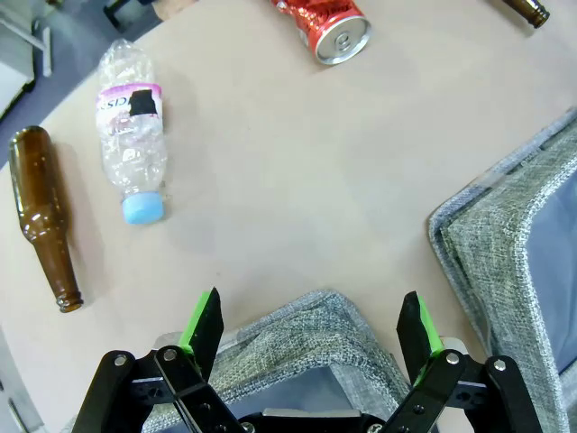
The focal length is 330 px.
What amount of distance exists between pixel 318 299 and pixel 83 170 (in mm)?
214

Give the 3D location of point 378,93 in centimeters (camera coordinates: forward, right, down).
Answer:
(21.7, 7.0, -9.4)

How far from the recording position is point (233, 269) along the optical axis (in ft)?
0.709

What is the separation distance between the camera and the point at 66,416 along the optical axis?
21.9 centimetres

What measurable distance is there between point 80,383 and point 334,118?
0.976 feet

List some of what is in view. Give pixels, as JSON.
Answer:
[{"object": "crushed clear plastic bottle", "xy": [136, 135]}]

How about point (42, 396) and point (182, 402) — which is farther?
point (42, 396)

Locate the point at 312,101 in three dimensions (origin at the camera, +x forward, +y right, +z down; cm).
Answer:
(22.1, 2.2, -8.6)

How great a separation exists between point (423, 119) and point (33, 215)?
1.014ft

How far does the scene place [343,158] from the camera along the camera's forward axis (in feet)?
0.710

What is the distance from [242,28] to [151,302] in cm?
22.5

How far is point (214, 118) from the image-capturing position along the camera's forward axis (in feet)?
0.742

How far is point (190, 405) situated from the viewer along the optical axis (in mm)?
77

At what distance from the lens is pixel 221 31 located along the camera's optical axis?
0.768 ft

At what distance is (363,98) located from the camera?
217 millimetres

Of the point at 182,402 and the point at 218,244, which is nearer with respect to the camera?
the point at 182,402

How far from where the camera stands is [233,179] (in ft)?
0.727

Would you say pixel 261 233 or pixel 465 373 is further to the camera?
pixel 261 233
